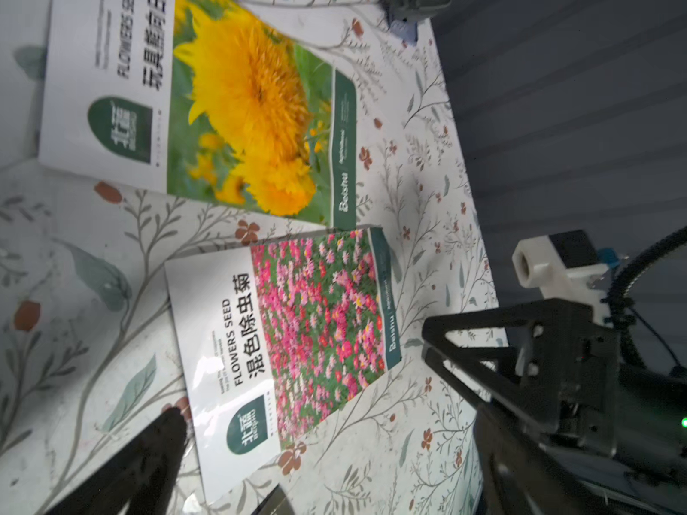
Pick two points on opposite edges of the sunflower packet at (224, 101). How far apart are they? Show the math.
Actual size ≈ 17.5 cm
Endpoints: (46, 66), (355, 128)
Size in pixels = √((355 - 46)² + (128 - 66)²) = 315 px
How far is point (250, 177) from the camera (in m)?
0.165
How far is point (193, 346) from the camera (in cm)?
13.6
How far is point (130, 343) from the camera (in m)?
0.121
